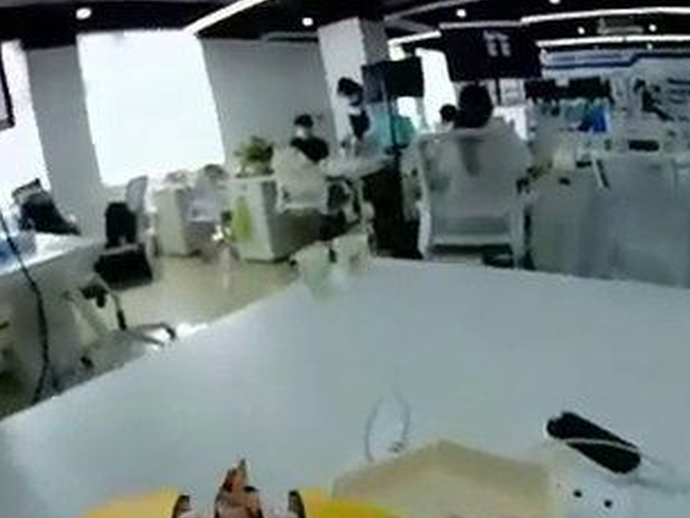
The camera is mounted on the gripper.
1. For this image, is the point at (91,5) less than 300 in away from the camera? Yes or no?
Yes.
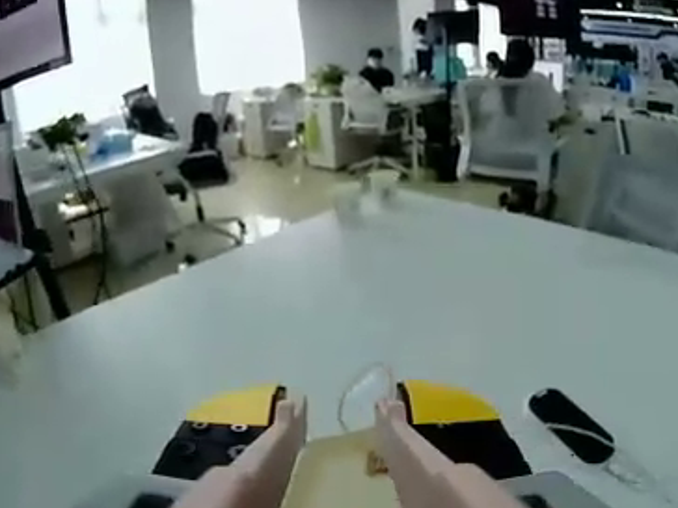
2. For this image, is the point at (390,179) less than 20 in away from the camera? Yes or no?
No.
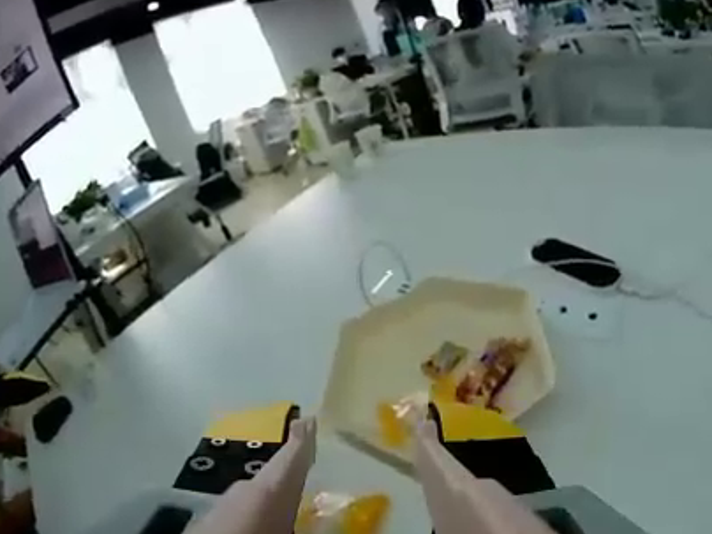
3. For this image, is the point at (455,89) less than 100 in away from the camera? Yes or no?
Yes.
